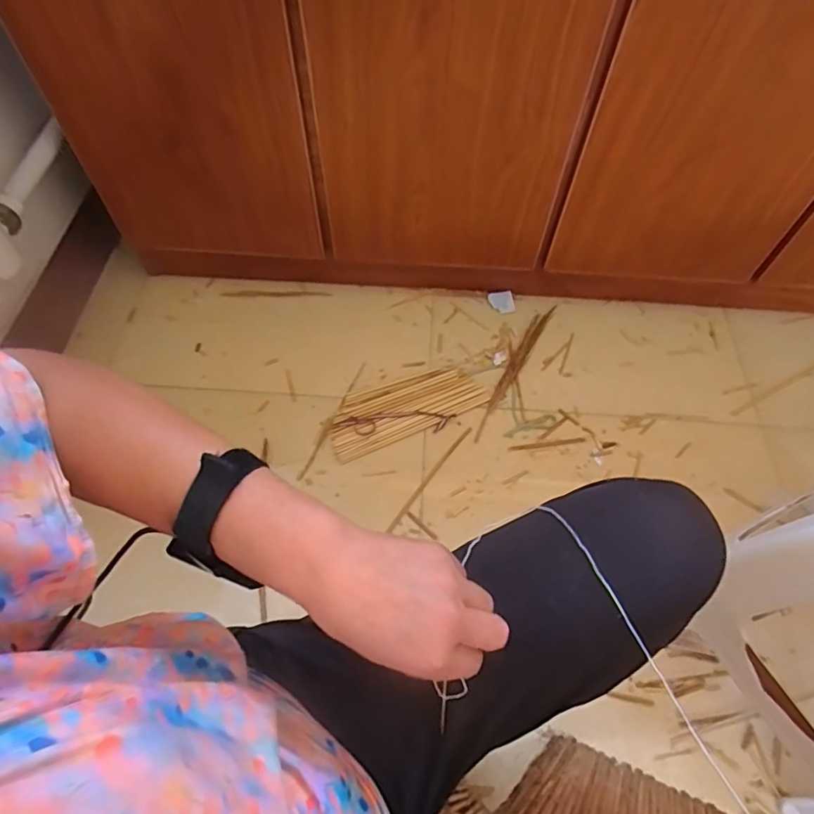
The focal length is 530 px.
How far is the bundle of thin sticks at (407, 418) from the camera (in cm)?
89.4
